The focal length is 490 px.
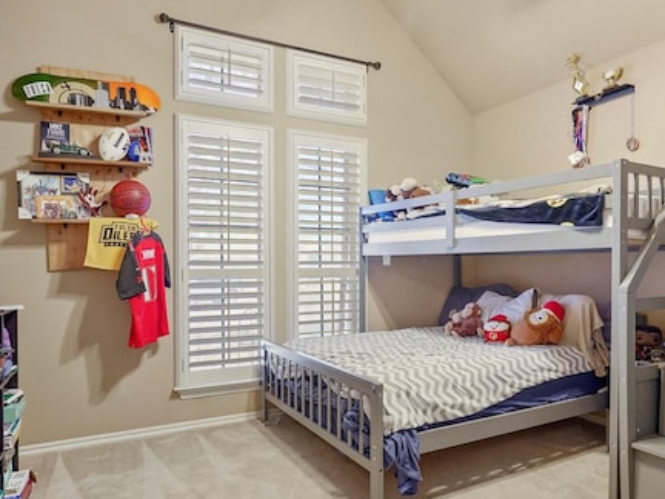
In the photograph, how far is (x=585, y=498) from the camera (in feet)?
8.04

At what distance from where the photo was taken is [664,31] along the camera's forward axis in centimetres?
324

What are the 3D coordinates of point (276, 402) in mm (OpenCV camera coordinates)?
(-390, 1074, 3407)

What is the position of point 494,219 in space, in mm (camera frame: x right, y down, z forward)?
(1014, -184, 3042)

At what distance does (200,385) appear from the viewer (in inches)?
140

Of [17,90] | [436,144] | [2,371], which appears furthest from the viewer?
[436,144]

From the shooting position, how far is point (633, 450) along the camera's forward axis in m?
2.17

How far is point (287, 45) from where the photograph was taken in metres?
3.93

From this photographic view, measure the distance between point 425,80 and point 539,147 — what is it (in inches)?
48.1

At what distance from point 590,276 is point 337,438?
2.34 meters

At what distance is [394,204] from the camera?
381 cm

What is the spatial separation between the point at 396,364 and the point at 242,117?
2.18 m

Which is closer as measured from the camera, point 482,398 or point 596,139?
point 482,398

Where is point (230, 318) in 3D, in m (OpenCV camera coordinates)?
(-0.76, 0.51, 3.66)

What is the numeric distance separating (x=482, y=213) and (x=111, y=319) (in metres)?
2.56

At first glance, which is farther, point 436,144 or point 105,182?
point 436,144

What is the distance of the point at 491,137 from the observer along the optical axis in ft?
15.2

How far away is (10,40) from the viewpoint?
10.3 ft

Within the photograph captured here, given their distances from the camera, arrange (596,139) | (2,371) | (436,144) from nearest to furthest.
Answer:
1. (2,371)
2. (596,139)
3. (436,144)

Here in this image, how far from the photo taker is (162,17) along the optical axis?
11.5 feet

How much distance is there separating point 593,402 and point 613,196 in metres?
1.43

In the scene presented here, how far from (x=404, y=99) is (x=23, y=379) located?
367 centimetres
